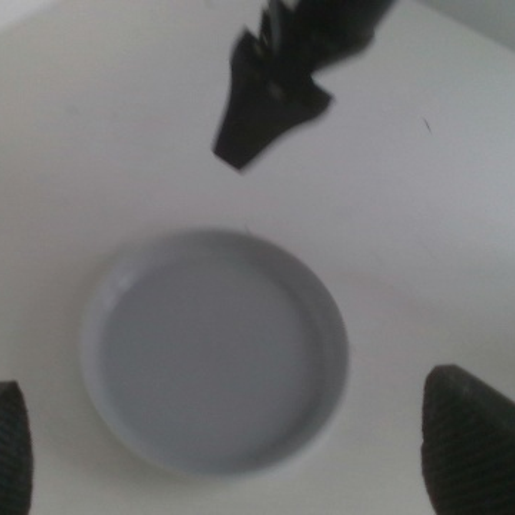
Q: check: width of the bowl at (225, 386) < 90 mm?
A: nope
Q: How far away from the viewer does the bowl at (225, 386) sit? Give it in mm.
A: 460
